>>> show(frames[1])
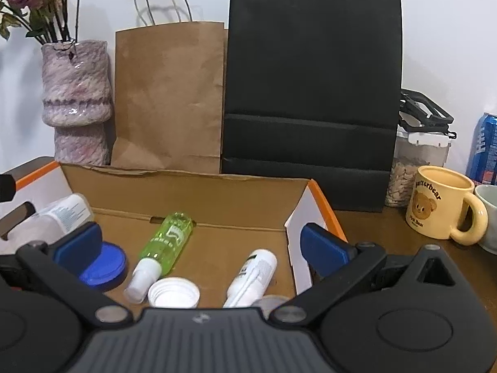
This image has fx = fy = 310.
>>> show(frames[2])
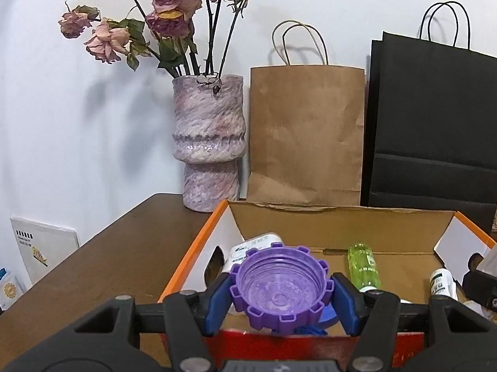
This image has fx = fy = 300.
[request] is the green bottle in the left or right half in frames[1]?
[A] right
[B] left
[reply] [B] left
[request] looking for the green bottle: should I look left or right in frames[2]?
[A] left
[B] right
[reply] [B] right
